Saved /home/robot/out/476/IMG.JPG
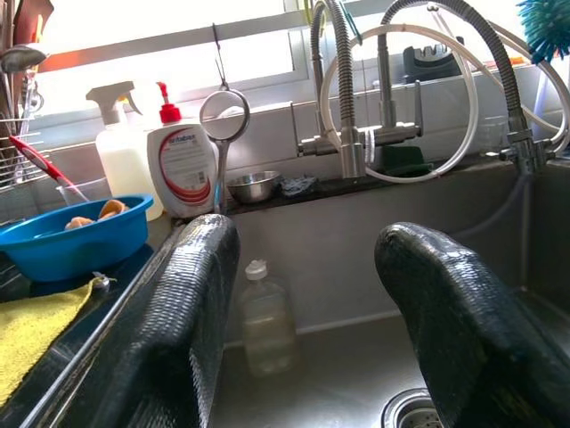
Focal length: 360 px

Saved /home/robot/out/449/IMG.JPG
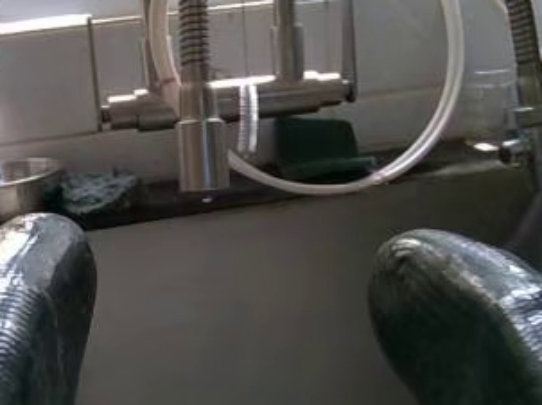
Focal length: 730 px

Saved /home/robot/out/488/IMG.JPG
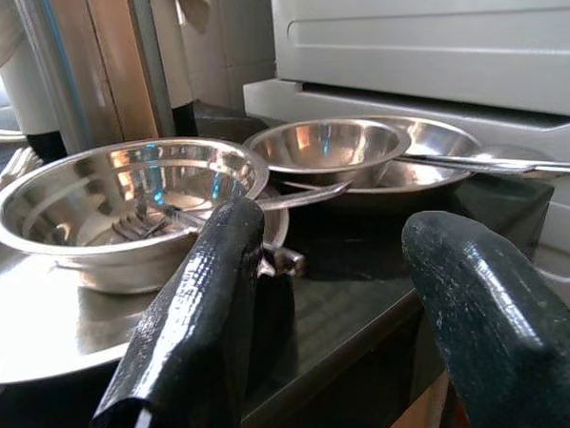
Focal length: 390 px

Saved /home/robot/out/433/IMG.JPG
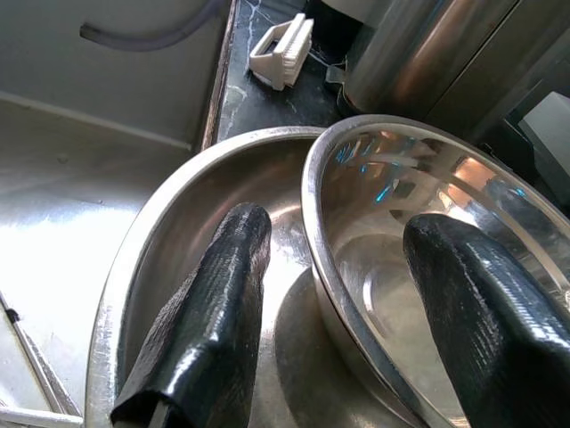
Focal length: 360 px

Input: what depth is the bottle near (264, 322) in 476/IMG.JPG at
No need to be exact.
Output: Around 50 cm.
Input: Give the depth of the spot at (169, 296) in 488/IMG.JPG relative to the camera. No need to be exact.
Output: Around 6 cm.
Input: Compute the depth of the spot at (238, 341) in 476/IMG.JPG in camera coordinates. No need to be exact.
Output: Around 56 cm.
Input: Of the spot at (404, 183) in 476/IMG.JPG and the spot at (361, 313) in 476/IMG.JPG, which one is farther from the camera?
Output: The spot at (361, 313) in 476/IMG.JPG.
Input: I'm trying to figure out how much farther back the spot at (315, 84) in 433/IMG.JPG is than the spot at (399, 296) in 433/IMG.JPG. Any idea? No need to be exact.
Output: Around 12 cm.
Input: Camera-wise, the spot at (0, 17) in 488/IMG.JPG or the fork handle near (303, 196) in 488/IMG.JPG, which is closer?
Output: The fork handle near (303, 196) in 488/IMG.JPG.
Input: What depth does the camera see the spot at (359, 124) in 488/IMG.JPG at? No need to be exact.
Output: Around 31 cm.
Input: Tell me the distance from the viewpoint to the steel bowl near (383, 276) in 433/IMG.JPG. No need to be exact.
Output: Around 15 cm.
